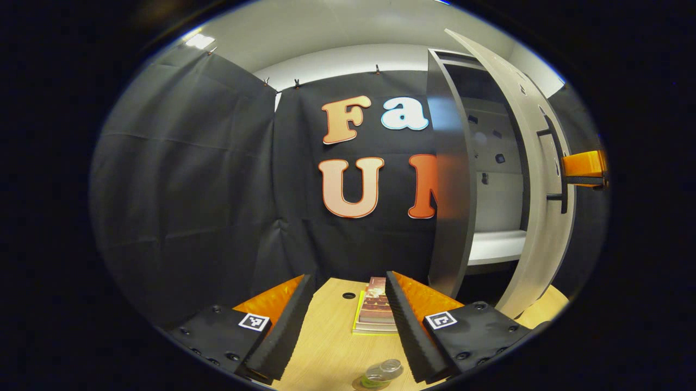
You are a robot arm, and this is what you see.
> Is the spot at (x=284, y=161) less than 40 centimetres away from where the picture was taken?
No
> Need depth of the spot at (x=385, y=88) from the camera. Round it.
About 77 centimetres
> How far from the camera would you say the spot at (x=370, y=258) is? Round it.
About 77 centimetres
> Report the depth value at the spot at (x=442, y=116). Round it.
About 41 centimetres
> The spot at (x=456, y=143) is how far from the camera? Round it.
About 33 centimetres
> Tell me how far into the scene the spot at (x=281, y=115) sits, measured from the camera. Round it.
About 90 centimetres
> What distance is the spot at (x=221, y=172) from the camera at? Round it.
About 59 centimetres
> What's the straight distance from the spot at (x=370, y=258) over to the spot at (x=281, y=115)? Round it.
About 103 centimetres
